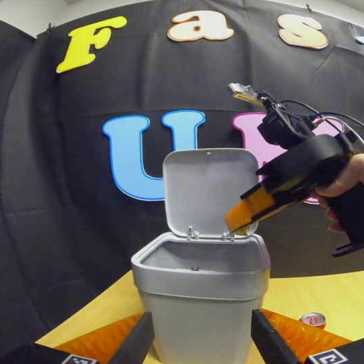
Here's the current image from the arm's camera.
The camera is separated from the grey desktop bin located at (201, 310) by 25.9 centimeters.
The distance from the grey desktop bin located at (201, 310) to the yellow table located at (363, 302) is 58.8 centimeters.
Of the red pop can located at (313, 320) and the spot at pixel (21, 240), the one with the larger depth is the spot at pixel (21, 240).
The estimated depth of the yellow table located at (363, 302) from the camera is 39.3 centimeters.
